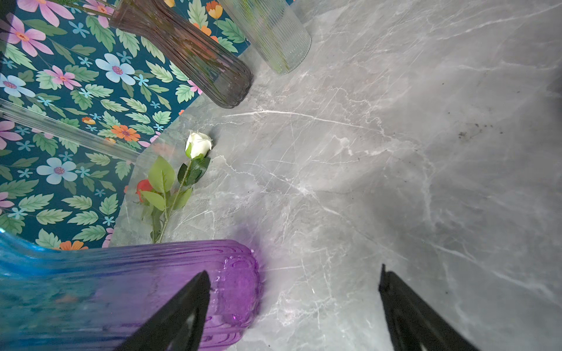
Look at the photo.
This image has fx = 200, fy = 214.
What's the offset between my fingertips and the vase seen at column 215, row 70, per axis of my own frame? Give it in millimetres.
142 millimetres left, 79 millimetres up, 346 millimetres forward
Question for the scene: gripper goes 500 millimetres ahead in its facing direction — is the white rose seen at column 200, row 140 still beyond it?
no
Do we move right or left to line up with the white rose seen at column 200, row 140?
left
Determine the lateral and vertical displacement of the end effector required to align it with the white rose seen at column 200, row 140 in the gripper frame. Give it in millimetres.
187 millimetres left, 43 millimetres down
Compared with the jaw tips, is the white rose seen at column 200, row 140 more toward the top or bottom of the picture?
top
